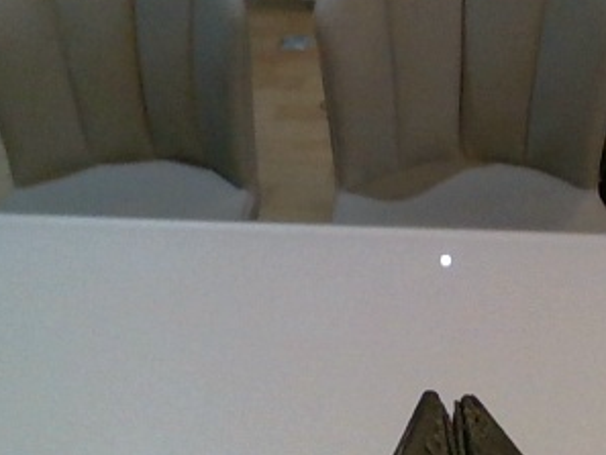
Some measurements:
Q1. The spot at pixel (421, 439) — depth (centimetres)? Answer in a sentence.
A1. The camera is 8.8 cm from the spot at pixel (421, 439).

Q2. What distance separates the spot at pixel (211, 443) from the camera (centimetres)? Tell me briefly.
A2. About 57.0 cm from the camera.

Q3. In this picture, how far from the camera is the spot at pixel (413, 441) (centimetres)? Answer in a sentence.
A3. Its depth is about 8.7 cm.

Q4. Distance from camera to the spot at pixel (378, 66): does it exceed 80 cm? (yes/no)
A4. Yes.

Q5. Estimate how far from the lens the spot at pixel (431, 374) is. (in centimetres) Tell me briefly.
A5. Maybe 61.3 cm.

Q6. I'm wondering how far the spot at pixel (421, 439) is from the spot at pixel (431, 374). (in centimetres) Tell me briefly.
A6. About 53.9 cm.

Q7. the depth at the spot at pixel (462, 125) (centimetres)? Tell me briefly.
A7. 117.2 cm from the camera.

